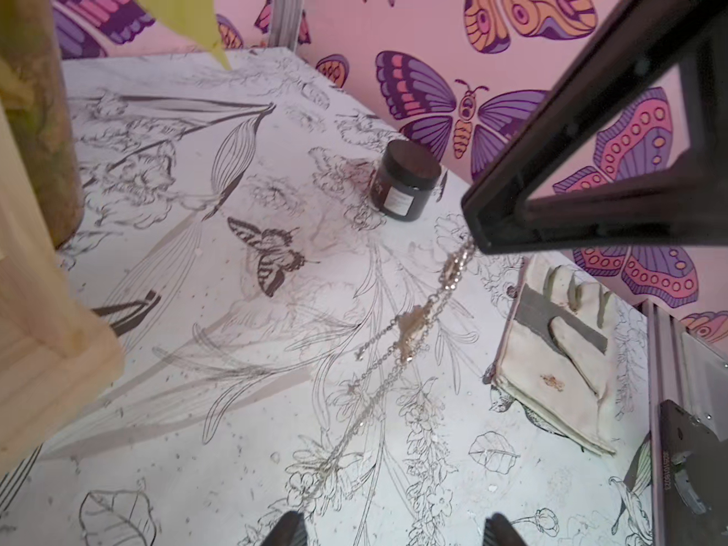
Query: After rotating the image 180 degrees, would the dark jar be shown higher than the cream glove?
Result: No
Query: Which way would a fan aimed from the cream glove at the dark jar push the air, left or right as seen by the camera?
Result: Left
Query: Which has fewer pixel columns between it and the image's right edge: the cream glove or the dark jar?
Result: The cream glove
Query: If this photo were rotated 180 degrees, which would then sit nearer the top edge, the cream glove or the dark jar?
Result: The cream glove
